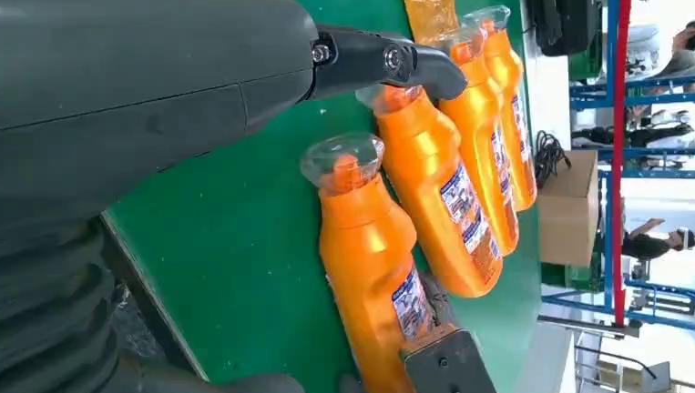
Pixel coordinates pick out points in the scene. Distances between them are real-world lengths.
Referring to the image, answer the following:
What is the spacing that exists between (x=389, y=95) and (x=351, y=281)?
14.7cm

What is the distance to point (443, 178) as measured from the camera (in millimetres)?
337

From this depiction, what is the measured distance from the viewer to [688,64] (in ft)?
8.360

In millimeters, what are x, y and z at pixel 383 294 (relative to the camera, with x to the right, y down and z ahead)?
(27, 73, 292)

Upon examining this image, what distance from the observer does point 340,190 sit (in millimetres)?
273

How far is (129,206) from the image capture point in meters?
0.198

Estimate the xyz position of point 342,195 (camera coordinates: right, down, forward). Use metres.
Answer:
(-0.004, -0.001, 0.274)

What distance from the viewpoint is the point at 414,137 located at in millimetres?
321

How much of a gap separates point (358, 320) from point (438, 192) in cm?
12.9

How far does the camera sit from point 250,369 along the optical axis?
0.265 meters

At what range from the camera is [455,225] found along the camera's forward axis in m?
0.360

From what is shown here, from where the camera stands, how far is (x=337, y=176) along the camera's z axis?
0.879 feet

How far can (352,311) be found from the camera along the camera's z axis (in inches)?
11.84

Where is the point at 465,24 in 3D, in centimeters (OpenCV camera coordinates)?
(15.5, -22.7, 50.0)

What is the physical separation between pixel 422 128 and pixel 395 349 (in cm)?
17.8

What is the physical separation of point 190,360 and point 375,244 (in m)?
0.136
